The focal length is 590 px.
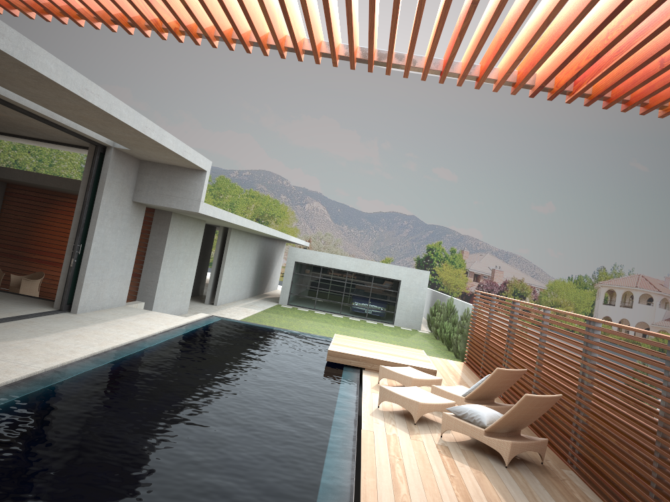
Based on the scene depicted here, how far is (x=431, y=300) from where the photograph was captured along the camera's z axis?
34193mm

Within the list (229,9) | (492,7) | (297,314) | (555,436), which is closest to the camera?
(492,7)

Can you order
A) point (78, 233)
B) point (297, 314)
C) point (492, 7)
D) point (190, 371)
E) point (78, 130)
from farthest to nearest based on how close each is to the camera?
point (297, 314), point (78, 233), point (78, 130), point (190, 371), point (492, 7)

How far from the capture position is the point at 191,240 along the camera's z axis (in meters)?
17.7

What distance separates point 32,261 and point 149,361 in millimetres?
9343

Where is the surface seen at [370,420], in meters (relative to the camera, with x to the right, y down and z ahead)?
(0.45, 2.10, 7.58)

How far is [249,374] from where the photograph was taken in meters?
8.93

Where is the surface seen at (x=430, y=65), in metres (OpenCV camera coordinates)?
(0.55, -1.06, 3.33)

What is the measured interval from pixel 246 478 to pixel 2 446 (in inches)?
76.1

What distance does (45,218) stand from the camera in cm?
1606

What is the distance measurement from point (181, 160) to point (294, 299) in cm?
1734

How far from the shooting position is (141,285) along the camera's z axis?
15.6 m

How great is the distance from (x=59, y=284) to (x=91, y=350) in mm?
3406

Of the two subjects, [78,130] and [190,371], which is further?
[78,130]

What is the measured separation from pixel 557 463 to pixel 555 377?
46.3 inches

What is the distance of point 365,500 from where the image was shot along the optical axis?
198 inches

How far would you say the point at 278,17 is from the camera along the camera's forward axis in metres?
3.23

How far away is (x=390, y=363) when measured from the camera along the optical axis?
1092 centimetres

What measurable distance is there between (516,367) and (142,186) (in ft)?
27.6

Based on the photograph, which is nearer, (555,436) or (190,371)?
(555,436)

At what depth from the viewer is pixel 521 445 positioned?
670 cm

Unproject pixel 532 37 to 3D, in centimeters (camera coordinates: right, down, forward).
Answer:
(93, -101, 272)

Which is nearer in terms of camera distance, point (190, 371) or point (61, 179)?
point (190, 371)
